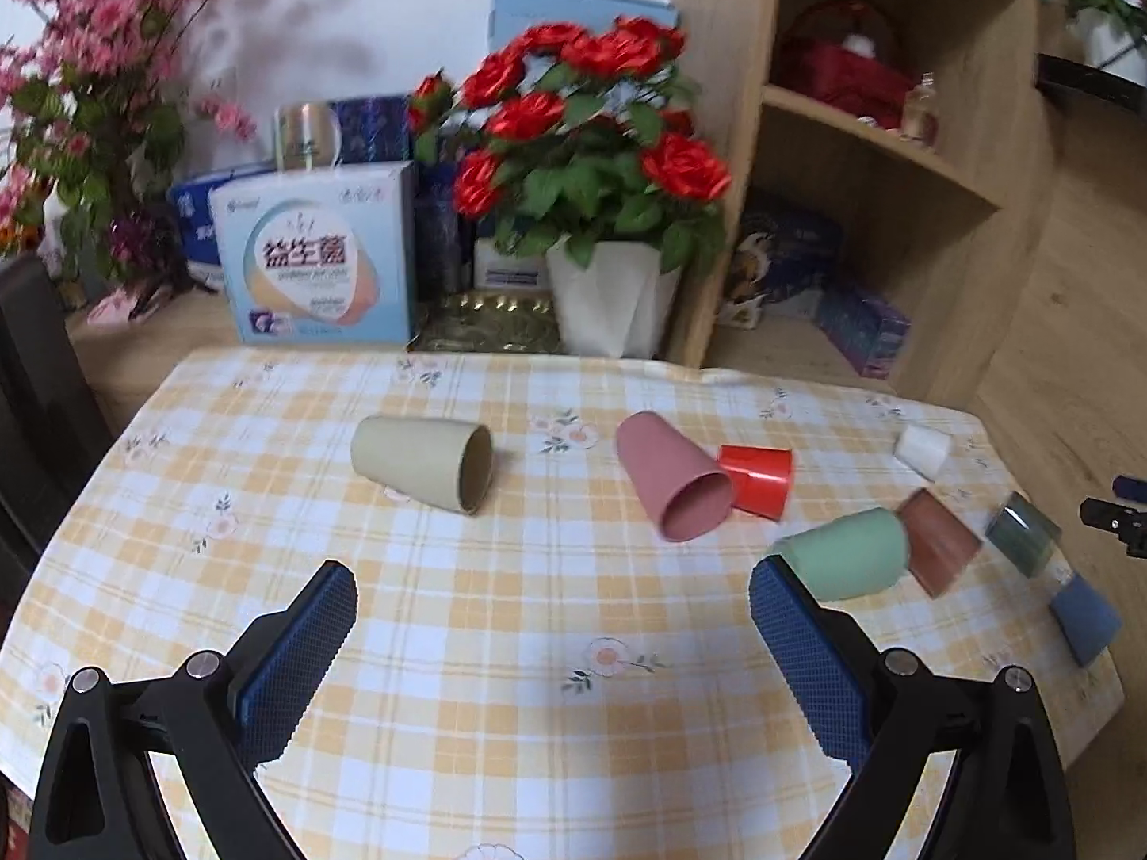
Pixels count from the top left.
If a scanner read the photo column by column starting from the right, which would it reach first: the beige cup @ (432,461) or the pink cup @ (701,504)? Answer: The pink cup
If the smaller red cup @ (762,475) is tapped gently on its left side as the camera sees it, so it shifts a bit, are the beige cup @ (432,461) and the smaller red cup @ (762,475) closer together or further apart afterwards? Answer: Further apart
